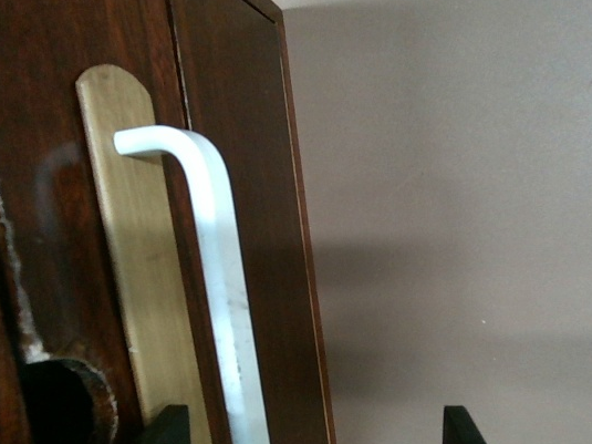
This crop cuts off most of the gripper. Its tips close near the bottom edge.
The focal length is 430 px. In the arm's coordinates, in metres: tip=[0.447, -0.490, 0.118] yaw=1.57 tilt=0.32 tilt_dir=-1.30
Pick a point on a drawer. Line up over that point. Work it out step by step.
Drawer: pixel (53, 285)
Where the gripper would land: (387, 328)
Offset right in the picture ≈ -0.050 m
Offset up in the picture ≈ 0.066 m
Picture right, in the arm's axes = (cos(yaw), sin(yaw)) = (cos(1.57), sin(1.57)) = (0.001, 1.000)
Picture up, in the arm's axes = (-sin(yaw), cos(yaw)) = (-1.000, 0.001)
Move = offset right · picture right + offset up · picture up = -0.050 · (0.001, 1.000) + 0.066 · (-1.000, 0.001) = (-0.066, -0.050) m
Goal = tip + move = (0.447, -0.490) + (-0.066, -0.050) = (0.381, -0.540) m
Length of the move = √((-0.066)² + (-0.050)²) = 0.083 m
Lined up to begin with (within 0.02 m)? 0.083 ≥ 0.02, so no
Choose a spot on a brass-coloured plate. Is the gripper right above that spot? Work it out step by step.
Brass-coloured plate: pixel (143, 297)
Where the gripper would land: (387, 328)
Offset right in the picture ≈ -0.045 m
Offset up in the picture ≈ 0.057 m
Picture right, in the arm's axes = (cos(yaw), sin(yaw)) = (cos(1.57), sin(1.57)) = (0.001, 1.000)
Picture up, in the arm's axes = (-sin(yaw), cos(yaw)) = (-1.000, 0.001)
Move = offset right · picture right + offset up · picture up = -0.045 · (0.001, 1.000) + 0.057 · (-1.000, 0.001) = (-0.057, -0.045) m
Goal = tip + move = (0.447, -0.490) + (-0.057, -0.045) = (0.390, -0.535) m
Length of the move = √((-0.057)² + (-0.045)²) = 0.073 m
Lined up (within 0.02 m)? 0.073 ≥ 0.02, so no
